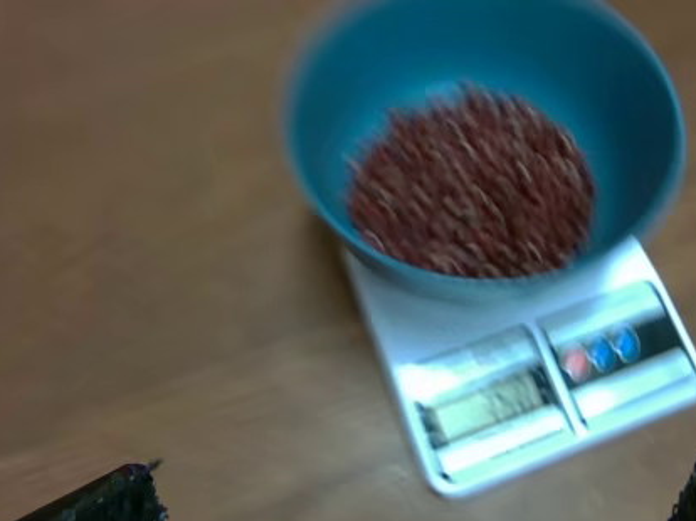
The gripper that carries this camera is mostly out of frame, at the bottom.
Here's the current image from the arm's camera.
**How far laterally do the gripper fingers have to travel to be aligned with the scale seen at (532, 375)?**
5.2 centimeters to the right

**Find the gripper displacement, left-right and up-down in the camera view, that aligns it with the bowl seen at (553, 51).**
6.4 centimeters to the right / 6.6 centimeters up

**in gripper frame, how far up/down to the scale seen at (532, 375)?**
7.9 centimeters down

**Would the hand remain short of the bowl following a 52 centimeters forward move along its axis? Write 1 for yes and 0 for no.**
0

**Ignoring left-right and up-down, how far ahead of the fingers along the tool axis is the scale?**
15.7 centimeters

